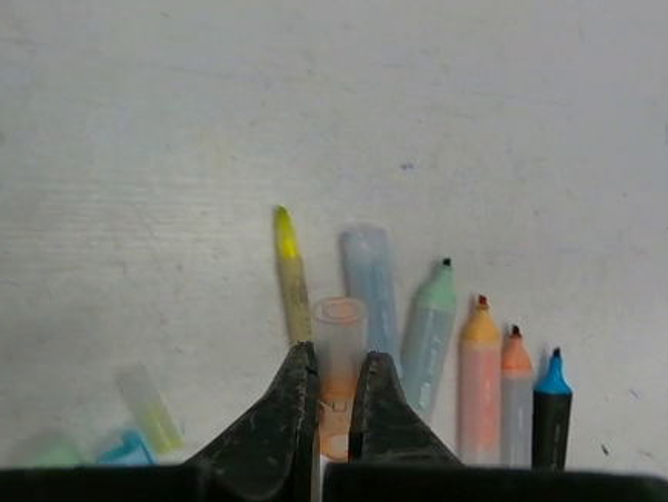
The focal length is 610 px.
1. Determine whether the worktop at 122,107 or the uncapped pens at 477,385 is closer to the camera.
Pretty sure it's the worktop.
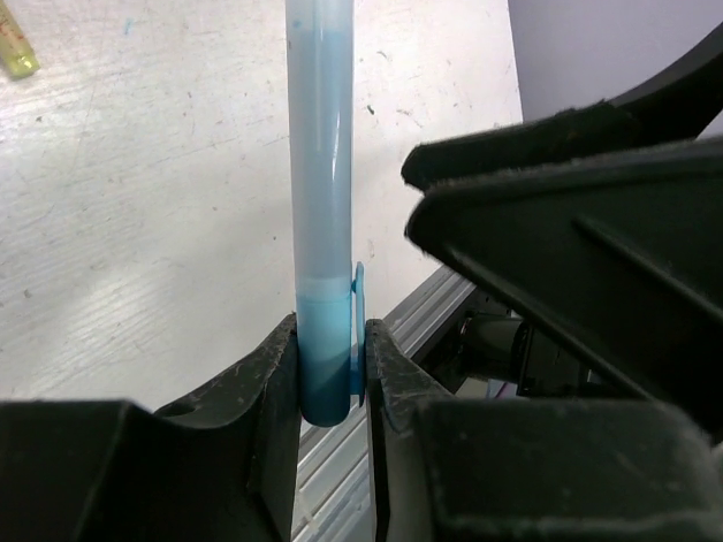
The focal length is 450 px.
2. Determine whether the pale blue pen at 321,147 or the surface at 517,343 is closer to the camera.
Pretty sure it's the pale blue pen at 321,147.
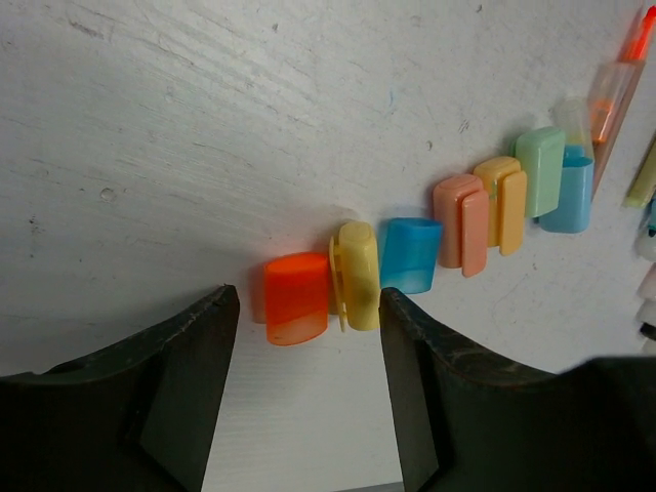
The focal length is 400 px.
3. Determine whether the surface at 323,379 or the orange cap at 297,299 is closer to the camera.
Pretty sure it's the orange cap at 297,299.
